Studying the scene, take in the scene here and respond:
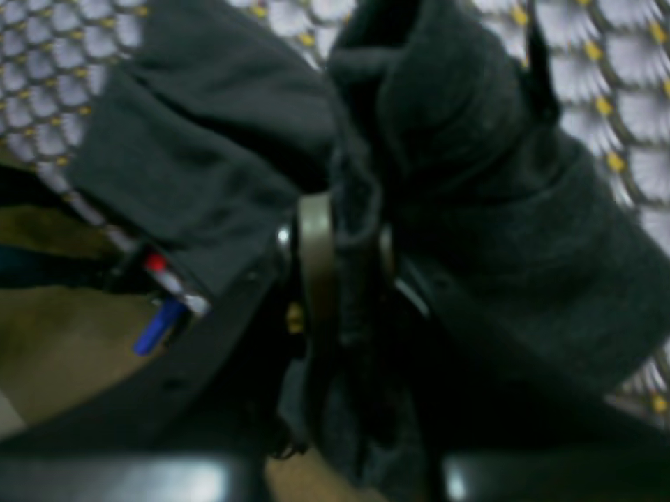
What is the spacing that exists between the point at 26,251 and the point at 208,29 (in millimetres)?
1023

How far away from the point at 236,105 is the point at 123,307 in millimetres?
1243

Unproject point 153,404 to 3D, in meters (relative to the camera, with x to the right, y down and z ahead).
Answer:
(-0.025, 0.021, 0.054)

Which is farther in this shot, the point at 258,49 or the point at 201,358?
the point at 258,49

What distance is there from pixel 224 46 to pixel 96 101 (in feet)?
0.30

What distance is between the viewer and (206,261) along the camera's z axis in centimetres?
22.0

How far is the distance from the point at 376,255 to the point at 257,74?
162 millimetres

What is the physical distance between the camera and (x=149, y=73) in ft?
0.77

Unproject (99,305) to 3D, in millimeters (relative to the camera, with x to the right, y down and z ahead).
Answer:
(-773, 178, 1282)

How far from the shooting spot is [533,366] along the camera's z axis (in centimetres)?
6.2

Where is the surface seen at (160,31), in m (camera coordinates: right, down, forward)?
(-0.105, -0.133, 0.235)

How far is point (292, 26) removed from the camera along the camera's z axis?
22.3 cm

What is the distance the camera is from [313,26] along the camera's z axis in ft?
0.72

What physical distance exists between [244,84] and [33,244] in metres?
1.50

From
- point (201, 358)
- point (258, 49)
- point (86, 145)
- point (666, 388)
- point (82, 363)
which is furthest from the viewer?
point (82, 363)

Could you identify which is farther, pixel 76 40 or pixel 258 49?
pixel 76 40

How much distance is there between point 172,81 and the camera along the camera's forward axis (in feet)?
0.75

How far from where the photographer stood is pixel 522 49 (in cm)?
18.1

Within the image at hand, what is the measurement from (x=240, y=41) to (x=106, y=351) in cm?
133.5

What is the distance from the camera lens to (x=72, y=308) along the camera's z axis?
4.317ft

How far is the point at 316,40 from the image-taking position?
218 millimetres

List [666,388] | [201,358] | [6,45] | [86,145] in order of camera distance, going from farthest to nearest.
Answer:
[6,45]
[86,145]
[666,388]
[201,358]

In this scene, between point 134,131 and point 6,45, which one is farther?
point 6,45
